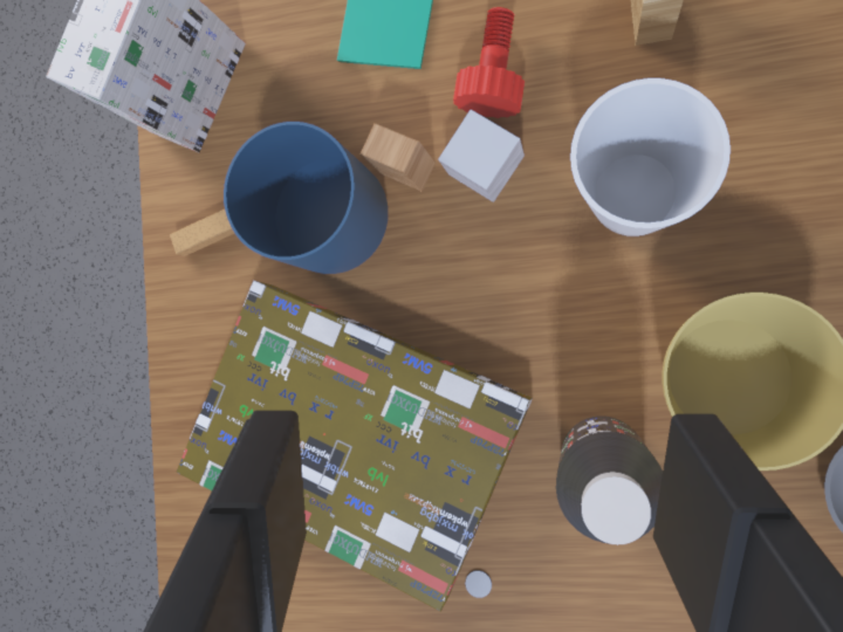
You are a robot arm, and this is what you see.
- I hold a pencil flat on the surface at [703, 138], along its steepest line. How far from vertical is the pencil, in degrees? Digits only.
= 8
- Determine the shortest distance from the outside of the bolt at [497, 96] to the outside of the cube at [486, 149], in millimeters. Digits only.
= 9
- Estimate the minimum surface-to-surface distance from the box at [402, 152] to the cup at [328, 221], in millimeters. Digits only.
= 4
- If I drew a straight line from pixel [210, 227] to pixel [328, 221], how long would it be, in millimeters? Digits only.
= 96
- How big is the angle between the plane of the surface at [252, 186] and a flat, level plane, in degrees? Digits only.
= 90
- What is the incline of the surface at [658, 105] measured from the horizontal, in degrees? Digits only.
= 83
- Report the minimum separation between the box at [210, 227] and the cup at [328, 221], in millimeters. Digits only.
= 26
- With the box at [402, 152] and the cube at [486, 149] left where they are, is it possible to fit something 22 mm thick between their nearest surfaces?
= Nope
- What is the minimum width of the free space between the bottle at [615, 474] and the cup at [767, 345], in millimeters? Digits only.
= 21
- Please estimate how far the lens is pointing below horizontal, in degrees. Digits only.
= 77
